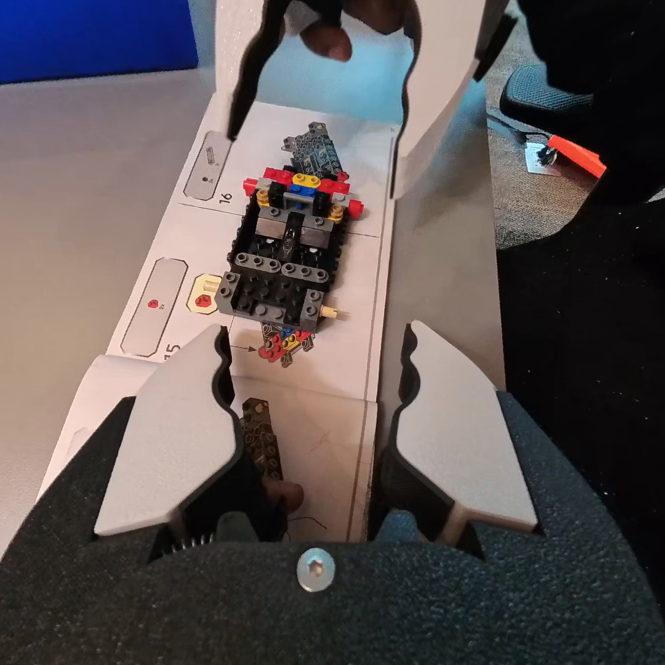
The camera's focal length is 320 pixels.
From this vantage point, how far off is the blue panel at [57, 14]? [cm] 18.5 cm.
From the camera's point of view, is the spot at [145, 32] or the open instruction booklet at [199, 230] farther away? The spot at [145, 32].
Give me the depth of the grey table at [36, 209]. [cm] 17.3 cm.
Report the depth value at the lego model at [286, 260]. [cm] 16.6 cm.
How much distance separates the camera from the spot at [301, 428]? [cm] 13.9 cm.
